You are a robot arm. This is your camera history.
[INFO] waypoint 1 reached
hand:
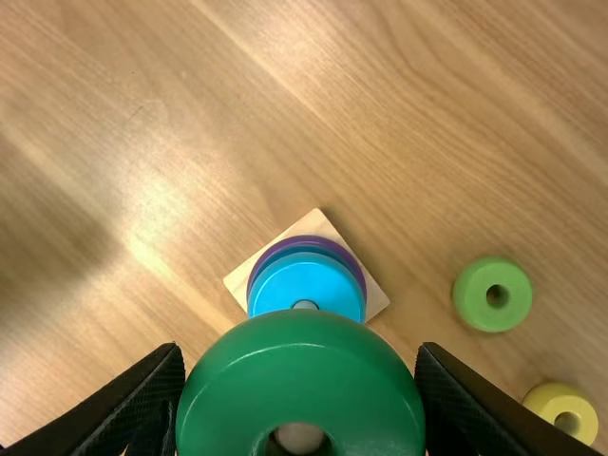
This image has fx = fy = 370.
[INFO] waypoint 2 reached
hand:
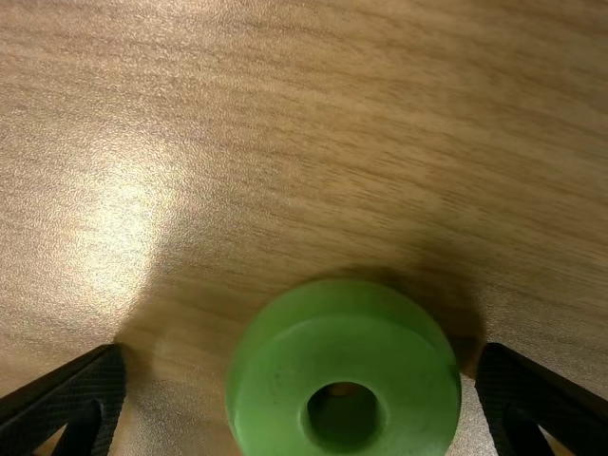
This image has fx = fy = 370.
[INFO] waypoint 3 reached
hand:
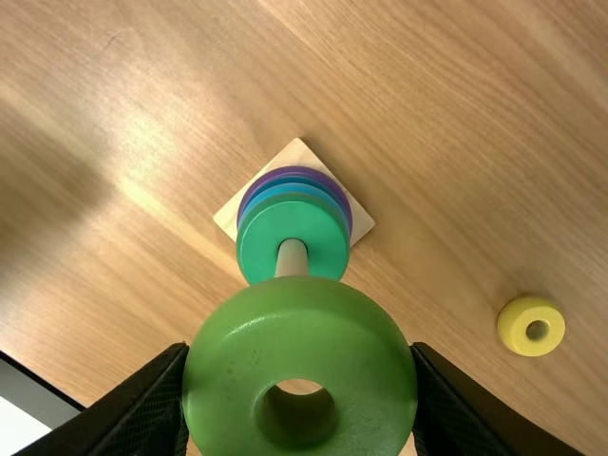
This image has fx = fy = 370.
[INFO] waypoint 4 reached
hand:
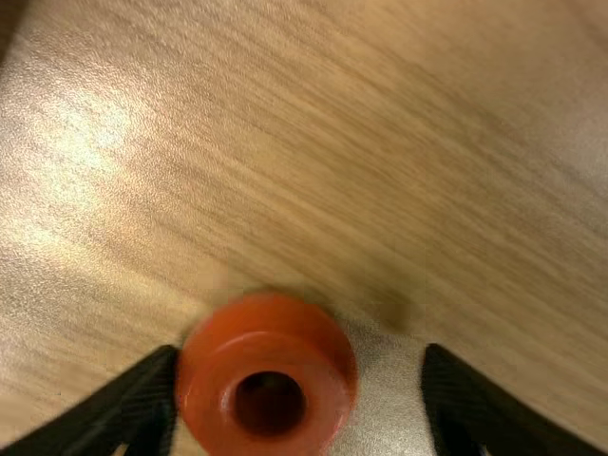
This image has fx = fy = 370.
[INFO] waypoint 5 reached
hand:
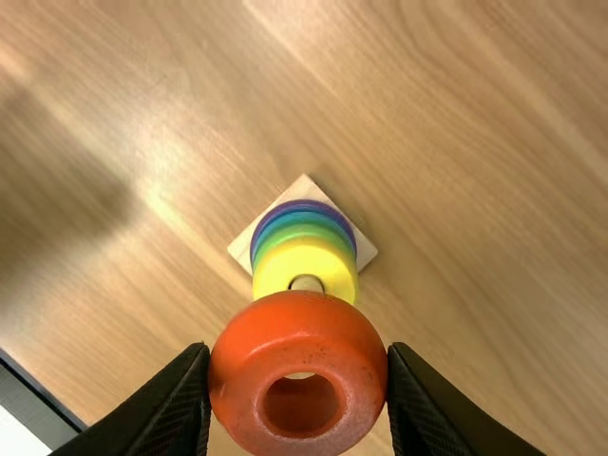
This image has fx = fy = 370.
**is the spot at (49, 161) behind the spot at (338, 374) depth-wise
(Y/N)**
Y.

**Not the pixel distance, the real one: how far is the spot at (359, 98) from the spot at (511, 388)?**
~27.9 cm

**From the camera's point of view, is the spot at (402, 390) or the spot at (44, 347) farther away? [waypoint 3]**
The farther one is the spot at (44, 347).

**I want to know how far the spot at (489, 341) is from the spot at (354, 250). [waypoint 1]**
Just about 12.3 cm.

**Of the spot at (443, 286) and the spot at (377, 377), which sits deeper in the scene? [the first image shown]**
It would be the spot at (443, 286).

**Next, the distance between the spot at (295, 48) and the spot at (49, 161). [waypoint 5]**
Approximately 21.6 cm.

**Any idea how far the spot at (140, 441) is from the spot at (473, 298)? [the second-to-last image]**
That's roughly 9.0 cm.

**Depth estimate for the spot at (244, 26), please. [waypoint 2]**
7.7 cm.

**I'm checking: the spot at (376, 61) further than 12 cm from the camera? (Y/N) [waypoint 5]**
Y.

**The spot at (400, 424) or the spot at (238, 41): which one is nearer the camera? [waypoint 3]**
That would be the spot at (400, 424).

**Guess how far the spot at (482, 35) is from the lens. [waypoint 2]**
Maybe 7.7 cm.

